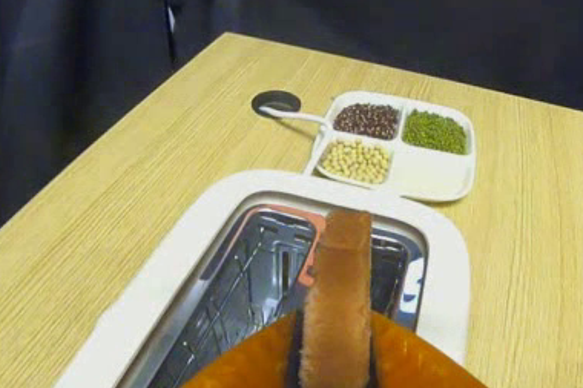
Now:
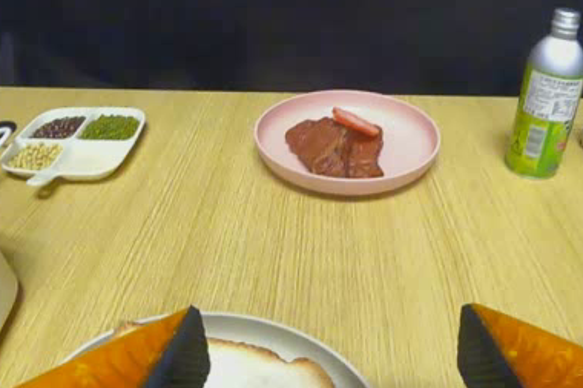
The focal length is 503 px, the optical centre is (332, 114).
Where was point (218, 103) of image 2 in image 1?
[528, 114]
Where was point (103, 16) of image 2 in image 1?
out of view
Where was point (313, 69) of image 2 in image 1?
out of view
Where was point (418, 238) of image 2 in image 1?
out of view
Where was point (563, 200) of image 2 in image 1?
out of view
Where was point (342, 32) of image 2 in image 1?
out of view
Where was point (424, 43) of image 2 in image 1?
out of view
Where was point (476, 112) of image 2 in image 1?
out of view
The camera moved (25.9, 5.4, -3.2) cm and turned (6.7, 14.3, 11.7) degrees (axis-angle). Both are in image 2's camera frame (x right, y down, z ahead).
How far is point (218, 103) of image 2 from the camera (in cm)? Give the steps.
Same point in image 1: (528, 114)
Lens distortion: too large to triangulate
Estimated depth: about 69.7 cm
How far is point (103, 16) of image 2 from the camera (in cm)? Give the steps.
Same point in image 1: out of view, so can't triangulate
Estimated depth: about 81.3 cm
